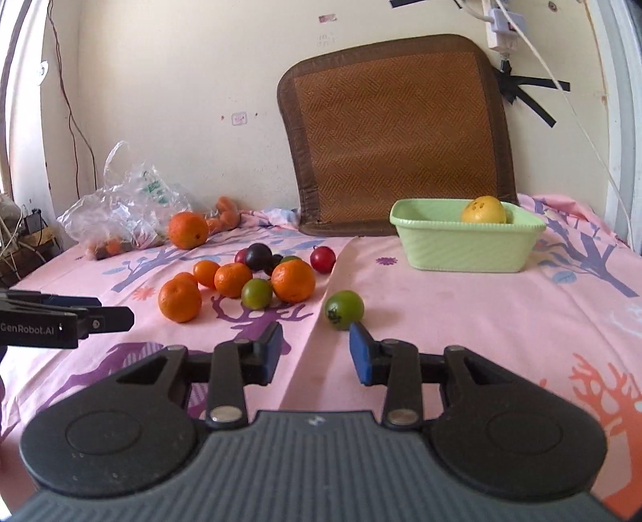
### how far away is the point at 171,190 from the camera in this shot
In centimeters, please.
51.9

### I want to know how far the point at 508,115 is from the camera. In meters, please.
0.395

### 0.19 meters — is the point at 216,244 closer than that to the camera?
no

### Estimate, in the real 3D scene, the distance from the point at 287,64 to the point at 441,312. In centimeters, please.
49.2

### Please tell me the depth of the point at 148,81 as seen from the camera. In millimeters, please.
545

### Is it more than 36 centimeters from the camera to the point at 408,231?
no

